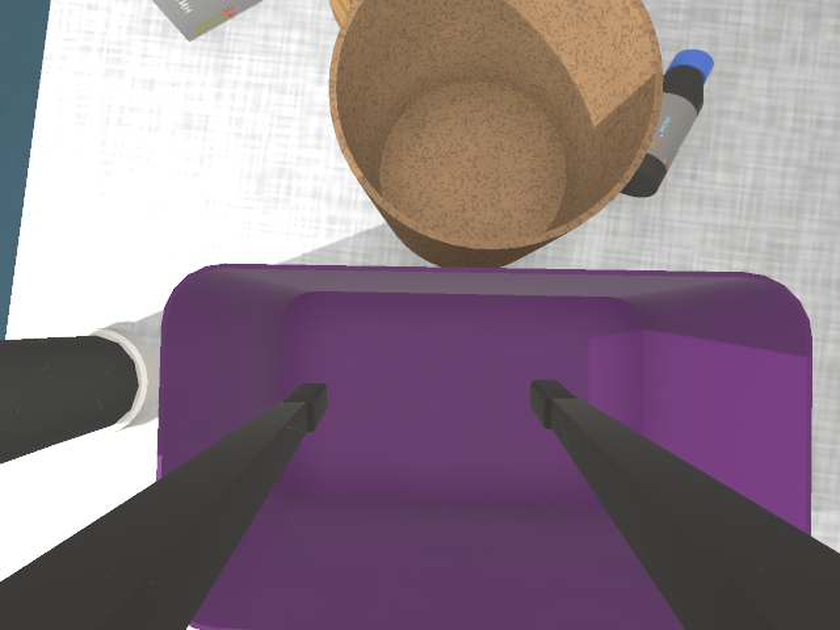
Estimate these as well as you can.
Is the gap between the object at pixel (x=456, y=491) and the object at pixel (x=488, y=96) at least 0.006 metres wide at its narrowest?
yep
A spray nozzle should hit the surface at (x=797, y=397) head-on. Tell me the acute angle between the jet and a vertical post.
about 90 deg
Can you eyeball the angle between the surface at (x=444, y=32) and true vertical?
about 2 deg
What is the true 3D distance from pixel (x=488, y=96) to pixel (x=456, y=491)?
about 0.331 metres
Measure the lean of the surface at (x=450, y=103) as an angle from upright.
about 90 deg
